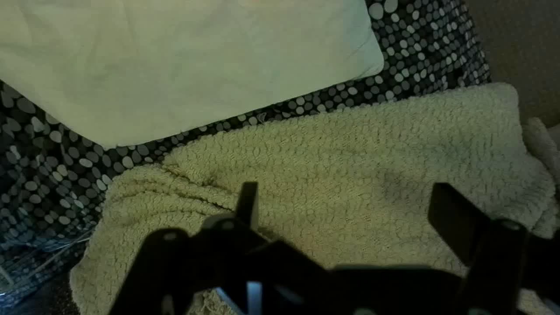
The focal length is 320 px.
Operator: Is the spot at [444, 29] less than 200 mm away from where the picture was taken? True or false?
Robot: False.
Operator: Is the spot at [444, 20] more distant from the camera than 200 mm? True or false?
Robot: True.
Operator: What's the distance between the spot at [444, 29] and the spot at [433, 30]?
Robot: Best guess: 21 mm.
